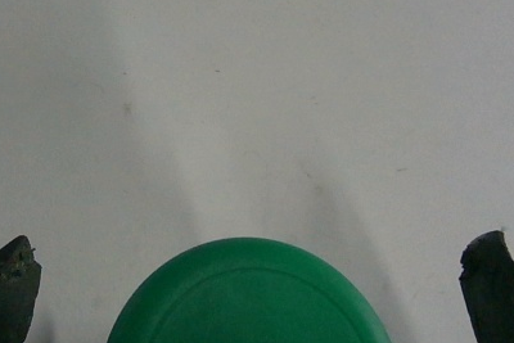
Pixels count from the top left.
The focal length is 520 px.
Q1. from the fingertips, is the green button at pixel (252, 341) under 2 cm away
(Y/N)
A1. N.

